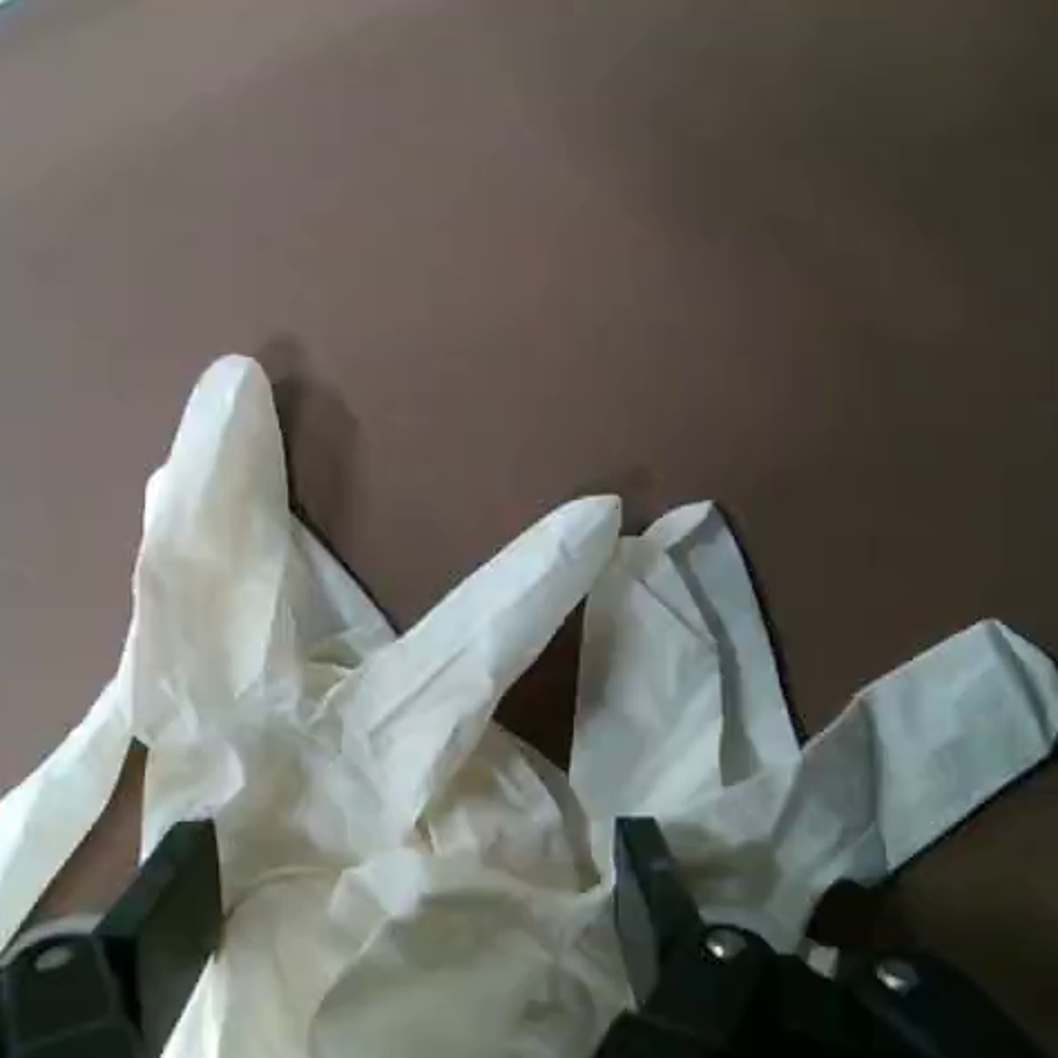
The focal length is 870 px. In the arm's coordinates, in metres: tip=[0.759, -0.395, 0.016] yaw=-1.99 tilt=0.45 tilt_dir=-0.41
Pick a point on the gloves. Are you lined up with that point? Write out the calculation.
Gloves: at (422, 782)
Spot straight below the gripper: (422, 842)
Error right in the image ≈ 0.001 m
Error up in the image ≈ 0.009 m
Image right, in the arm's axes = (cos(yaw), sin(yaw)) = (cos(-1.99), sin(-1.99)) = (-0.407, -0.913)
Image up, in the arm's axes = (-sin(yaw), cos(yaw)) = (0.913, -0.407)
Move = error right · image right + error up · image up = 0.001 · (-0.407, -0.913) + 0.009 · (0.913, -0.407) = (0.008, -0.005) m
New position = tip + move = (0.759, -0.395) + (0.008, -0.005) = (0.767, -0.400) m
Distance to move = √(0.008² + (-0.005)²) = 0.009 m
Lined up (within 0.02 m)? 0.009 < 0.02, so yes
